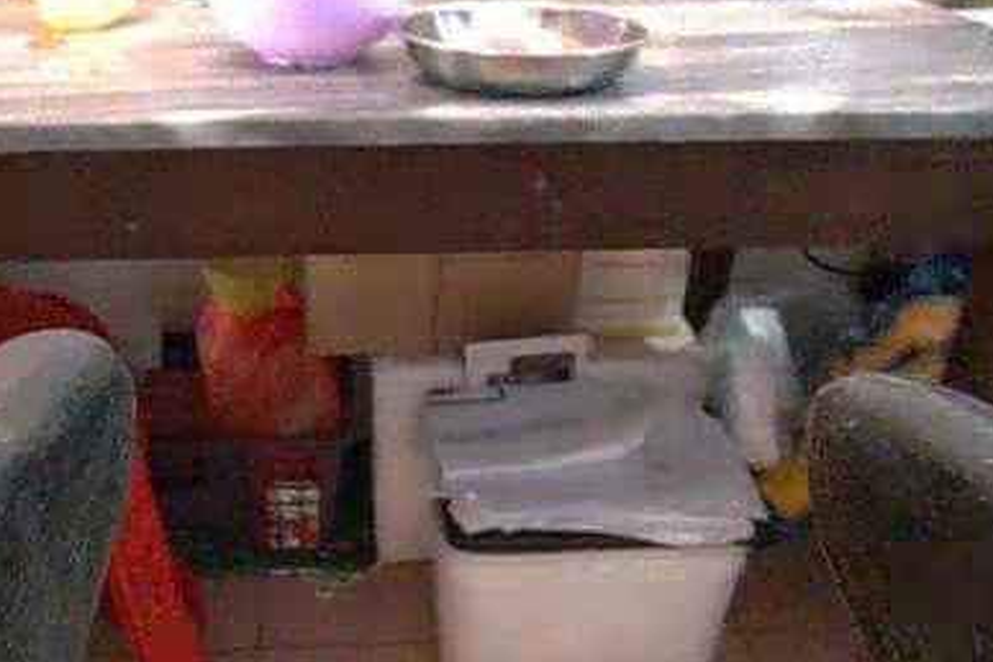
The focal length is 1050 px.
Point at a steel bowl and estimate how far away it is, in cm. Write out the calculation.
Location: (588, 60)
Endpoints: (409, 50), (637, 50)
Span in pixels = 637 − 409 = 228 px
Real span ≈ 12.8 cm
Depth = focal length × real span ÷ span in pixels = 1050 × 12.8 ÷ 228 = 58.9 cm
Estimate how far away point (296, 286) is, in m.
1.192
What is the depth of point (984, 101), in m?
0.594
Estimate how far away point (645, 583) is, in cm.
104.2
